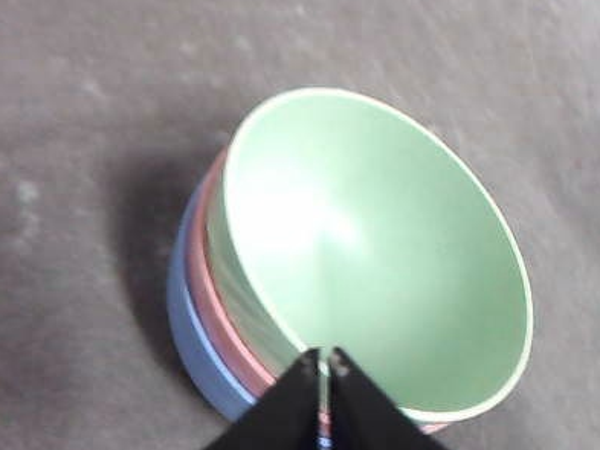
**Question:** Quick one: depth of the spot at (x=483, y=182)? In centimeters, please.
**Answer:** 51.7

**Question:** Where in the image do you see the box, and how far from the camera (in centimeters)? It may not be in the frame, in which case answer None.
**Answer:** None

**Question:** From the camera's point of view, is the green bowl at (x=376, y=253) more than 17cm away? (yes/no)
It may not be in the frame, in which case answer None.
**Answer:** Yes.

